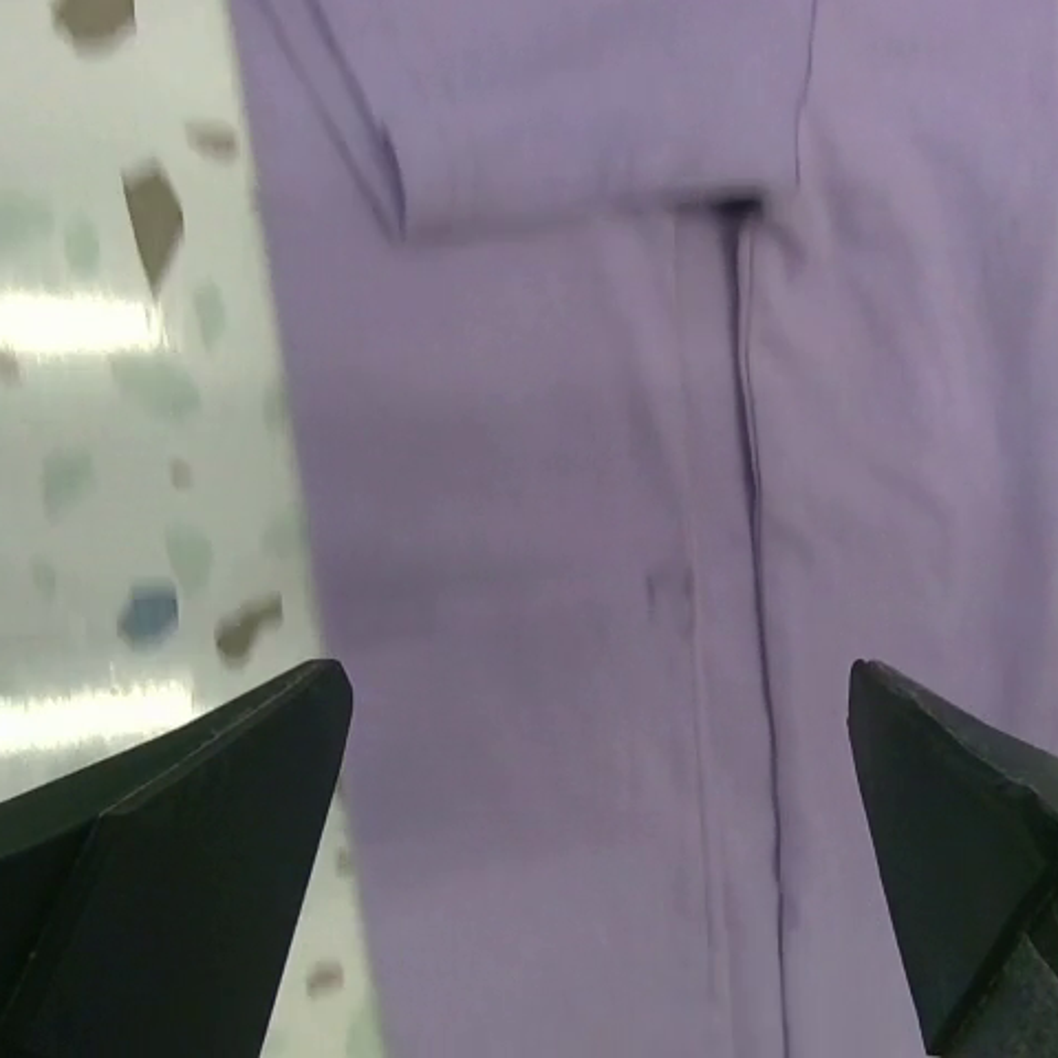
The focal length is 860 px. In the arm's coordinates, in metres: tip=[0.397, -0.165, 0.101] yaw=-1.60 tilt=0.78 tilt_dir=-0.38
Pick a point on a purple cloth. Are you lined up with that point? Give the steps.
Purple cloth: at (644, 468)
Spot straight below the gripper: (499, 587)
Gap right in the picture ≈ 0.041 m
Gap up in the picture ≈ 0.031 m
Picture right, in the arm's axes = (cos(yaw), sin(yaw)) = (cos(-1.60), sin(-1.60)) = (-0.029, -1.000)
Picture up, in the arm's axes = (-sin(yaw), cos(yaw)) = (1.000, -0.029)
Move = gap right × picture right + gap up × picture up = 0.041 × (-0.029, -1.000) + 0.031 × (1.000, -0.029) = (0.030, -0.042) m
Target = tip + move = (0.397, -0.165) + (0.030, -0.042) = (0.427, -0.207) m
Distance to move = √(0.030² + (-0.042)²) = 0.052 m
Lined up (within 0.02 m)? 0.052 ≥ 0.02, so no
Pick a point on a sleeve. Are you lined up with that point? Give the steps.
Sleeve: at (512, 111)
Spot straight below the gripper: (499, 587)
Gap right in the picture ≈ 0.003 m
Gap up in the picture ≈ 0.122 m
Picture right, in the arm's axes = (cos(yaw), sin(yaw)) = (cos(-1.60), sin(-1.60)) = (-0.029, -1.000)
Picture up, in the arm's axes = (-sin(yaw), cos(yaw)) = (1.000, -0.029)
Move = gap right × picture right + gap up × picture up = 0.003 × (-0.029, -1.000) + 0.122 × (1.000, -0.029) = (0.122, -0.007) m
Target = tip + move = (0.397, -0.165) + (0.122, -0.007) = (0.519, -0.172) m
Distance to move = √(0.122² + (-0.007)²) = 0.122 m
Lined up (within 0.02 m)? 0.122 ≥ 0.02, so no
